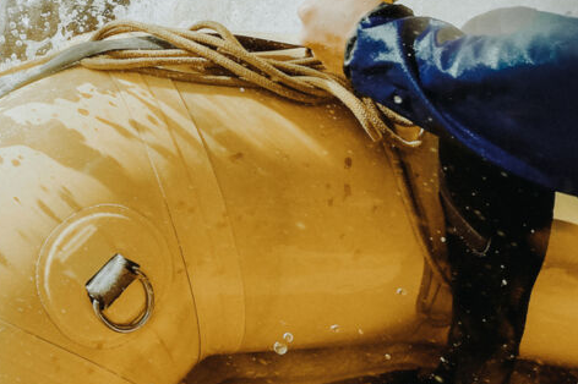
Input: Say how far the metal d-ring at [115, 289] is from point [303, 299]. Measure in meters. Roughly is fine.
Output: 0.27 metres.
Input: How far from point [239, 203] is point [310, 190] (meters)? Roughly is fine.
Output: 0.09 metres.
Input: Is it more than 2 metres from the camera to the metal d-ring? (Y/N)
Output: N.
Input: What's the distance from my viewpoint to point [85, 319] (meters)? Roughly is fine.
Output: 0.92 metres.
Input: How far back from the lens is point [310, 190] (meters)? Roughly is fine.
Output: 0.99 metres.
